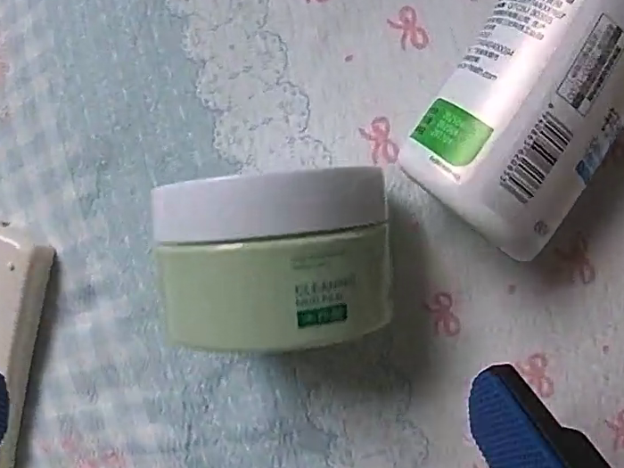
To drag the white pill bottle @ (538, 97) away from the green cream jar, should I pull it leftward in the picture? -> No.
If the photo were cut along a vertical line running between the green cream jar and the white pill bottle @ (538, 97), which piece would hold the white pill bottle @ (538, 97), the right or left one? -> Right.
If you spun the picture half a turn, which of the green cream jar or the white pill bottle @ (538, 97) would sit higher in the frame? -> The green cream jar.
